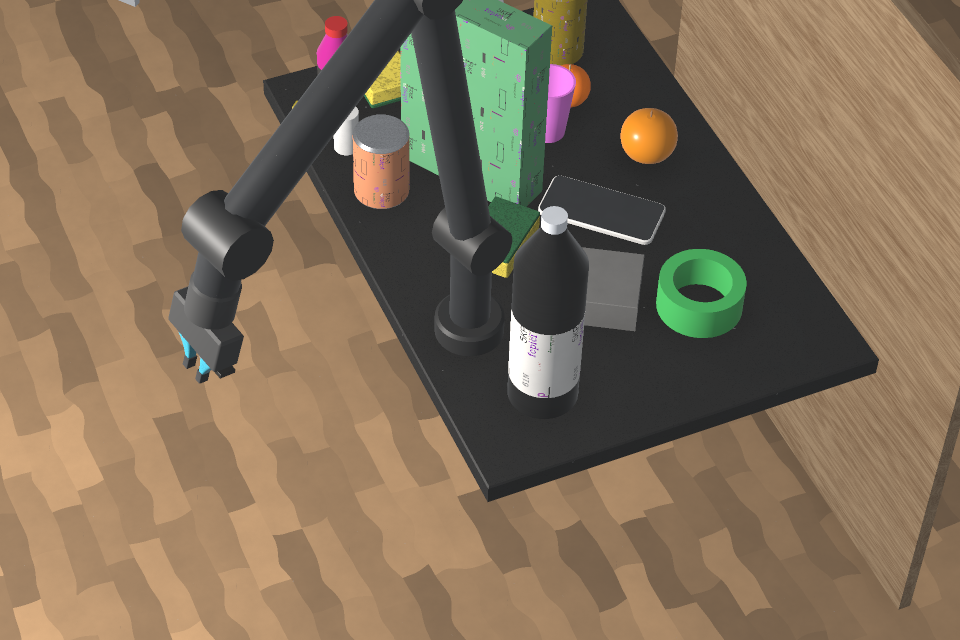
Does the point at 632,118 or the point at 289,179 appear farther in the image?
the point at 632,118

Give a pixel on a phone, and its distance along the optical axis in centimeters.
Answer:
[605,209], 307.4 centimeters

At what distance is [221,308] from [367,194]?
0.613 meters

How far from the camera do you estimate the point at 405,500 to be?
11.546 ft

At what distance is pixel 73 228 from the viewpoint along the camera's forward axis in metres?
3.888

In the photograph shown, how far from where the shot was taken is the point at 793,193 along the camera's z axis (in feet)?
10.926

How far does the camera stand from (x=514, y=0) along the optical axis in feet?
14.142

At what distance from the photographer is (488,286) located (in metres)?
2.849

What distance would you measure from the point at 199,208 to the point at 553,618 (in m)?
1.178

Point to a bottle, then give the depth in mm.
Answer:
(547, 319), 2704 mm

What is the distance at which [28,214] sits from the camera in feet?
12.819

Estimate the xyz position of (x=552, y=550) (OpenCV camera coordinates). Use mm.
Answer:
(109, 345, 3463)

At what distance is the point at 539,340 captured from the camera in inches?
107.62

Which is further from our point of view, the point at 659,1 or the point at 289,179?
the point at 659,1

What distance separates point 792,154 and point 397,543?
32.42 inches

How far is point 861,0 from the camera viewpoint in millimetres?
2976

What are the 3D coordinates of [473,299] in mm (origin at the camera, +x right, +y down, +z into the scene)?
(-8, -25, 2850)

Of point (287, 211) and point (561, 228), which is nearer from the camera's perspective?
point (561, 228)

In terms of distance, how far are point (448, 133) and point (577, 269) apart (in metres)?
0.222
